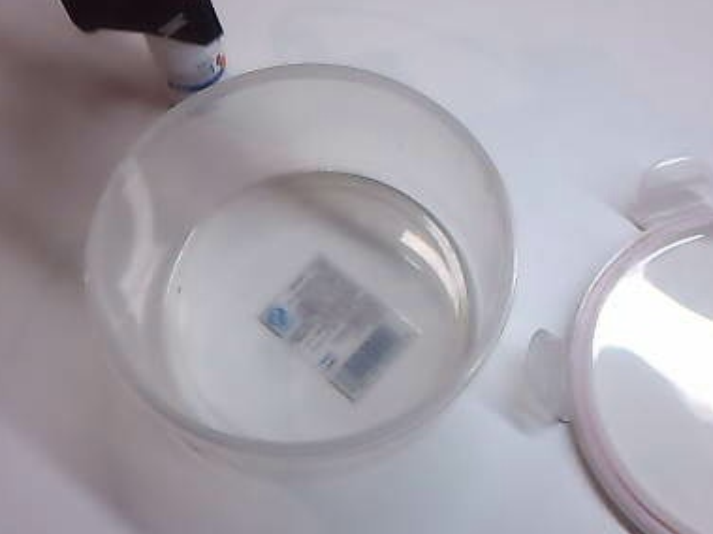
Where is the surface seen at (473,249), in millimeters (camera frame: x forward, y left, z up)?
(380, -52, 8)

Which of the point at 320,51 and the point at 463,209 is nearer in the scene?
the point at 463,209

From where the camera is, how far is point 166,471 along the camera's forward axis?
35.0 cm

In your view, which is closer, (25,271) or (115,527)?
(115,527)

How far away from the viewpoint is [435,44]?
42.6 centimetres

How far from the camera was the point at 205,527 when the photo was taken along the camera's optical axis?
34.0cm

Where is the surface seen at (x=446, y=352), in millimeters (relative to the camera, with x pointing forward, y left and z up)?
(361, -38, -36)

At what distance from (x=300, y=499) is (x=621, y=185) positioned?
0.651 ft

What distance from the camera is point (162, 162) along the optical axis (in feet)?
1.120

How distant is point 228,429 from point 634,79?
0.250 metres

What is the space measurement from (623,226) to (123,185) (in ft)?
0.705

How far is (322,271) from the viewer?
378 millimetres

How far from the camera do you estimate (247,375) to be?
0.362m

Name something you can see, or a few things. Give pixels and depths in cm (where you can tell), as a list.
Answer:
- bottle [194, 62]: 38.7 cm
- box [490, 235]

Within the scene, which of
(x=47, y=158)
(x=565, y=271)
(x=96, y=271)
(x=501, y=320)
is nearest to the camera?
(x=96, y=271)

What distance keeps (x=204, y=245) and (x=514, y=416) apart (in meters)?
0.157

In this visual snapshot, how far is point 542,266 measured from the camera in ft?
1.230

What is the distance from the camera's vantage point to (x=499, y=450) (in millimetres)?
344
